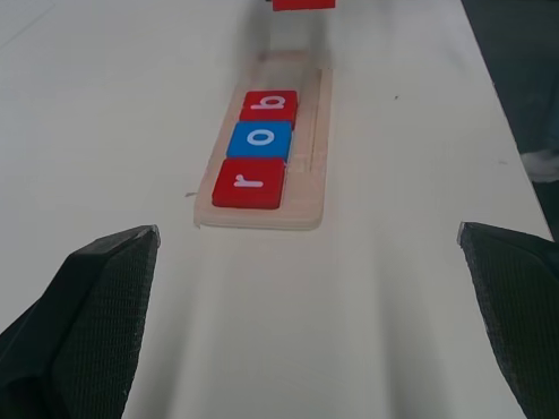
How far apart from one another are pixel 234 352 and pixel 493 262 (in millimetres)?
99

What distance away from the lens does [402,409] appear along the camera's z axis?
14.2 cm

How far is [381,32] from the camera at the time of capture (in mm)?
327

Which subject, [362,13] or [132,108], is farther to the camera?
[362,13]

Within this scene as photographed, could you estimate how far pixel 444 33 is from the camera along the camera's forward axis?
1.045ft

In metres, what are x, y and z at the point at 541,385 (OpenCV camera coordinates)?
(0.044, 0.030, 0.075)

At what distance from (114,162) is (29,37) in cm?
21.6

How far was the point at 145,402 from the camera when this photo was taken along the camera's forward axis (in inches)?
5.83

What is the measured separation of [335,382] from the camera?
149mm

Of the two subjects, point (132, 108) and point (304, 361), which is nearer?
point (304, 361)

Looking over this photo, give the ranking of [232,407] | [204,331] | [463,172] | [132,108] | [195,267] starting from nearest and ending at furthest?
[232,407]
[204,331]
[195,267]
[463,172]
[132,108]

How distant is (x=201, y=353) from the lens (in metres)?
0.159

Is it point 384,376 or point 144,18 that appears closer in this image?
point 384,376

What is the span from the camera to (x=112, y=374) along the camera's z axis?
7.6 centimetres

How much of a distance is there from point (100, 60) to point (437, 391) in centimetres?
31.2

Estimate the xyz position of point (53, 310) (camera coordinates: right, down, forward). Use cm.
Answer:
(-3.4, 1.5, 6.6)

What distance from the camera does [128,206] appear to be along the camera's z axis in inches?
8.50

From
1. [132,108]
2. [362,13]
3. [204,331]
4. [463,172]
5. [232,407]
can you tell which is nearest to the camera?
[232,407]

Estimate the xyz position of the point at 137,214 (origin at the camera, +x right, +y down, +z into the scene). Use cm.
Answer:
(-6.8, 0.2, 21.2)

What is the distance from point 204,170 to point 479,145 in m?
0.142

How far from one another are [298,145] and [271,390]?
12.7cm

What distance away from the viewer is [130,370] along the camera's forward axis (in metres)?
0.085
